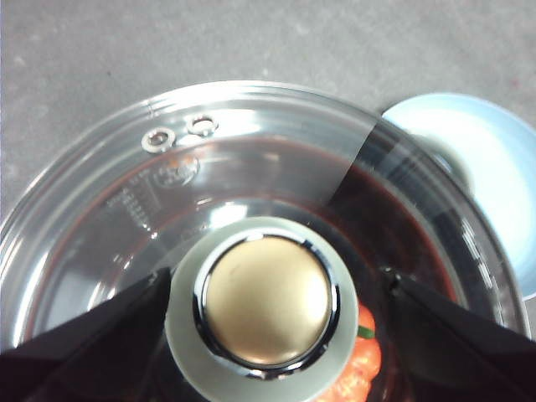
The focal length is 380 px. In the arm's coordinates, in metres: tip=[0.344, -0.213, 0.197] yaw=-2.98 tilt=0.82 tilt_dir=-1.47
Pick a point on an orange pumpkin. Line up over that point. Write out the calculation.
Orange pumpkin: at (362, 365)
Going straight down, the gripper lands at: (274, 278)
Gap right in the picture ~ 0.052 m
Gap up in the picture ~ -0.024 m
Picture right, in the arm's axes = (cos(yaw), sin(yaw)) = (cos(-2.98), sin(-2.98)) = (-0.987, -0.161)
Picture up, in the arm's axes = (-sin(yaw), cos(yaw)) = (0.161, -0.987)
Move = gap right * picture right + gap up * picture up = 0.052 * (-0.987, -0.161) + (-0.024) * (0.161, -0.987) = (-0.055, 0.015) m
Goal = tip + move = (0.344, -0.213) + (-0.055, 0.015) = (0.289, -0.198) m
Distance to move = sqrt((-0.055)**2 + 0.015**2) = 0.057 m
Already lined up (within 0.02 m)? 0.057 >= 0.02, so no
